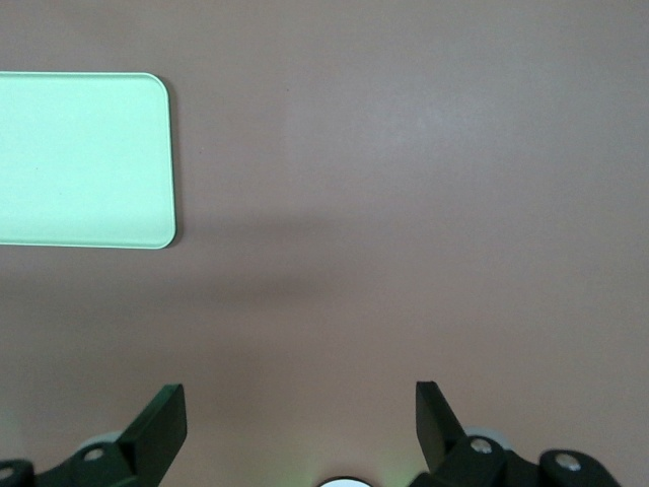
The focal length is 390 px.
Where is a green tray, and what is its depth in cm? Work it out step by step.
Pixel: (86, 177)
Edges: (87, 73), (87, 246)
Size in the image = 246 - 73 = 173 px
True size ≈ 26.7 cm
Depth = focal length × true size / size in the image = 390 × 26.7 / 173 = 60.2 cm
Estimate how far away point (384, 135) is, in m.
0.58
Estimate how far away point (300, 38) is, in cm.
55.8
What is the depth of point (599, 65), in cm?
53.9
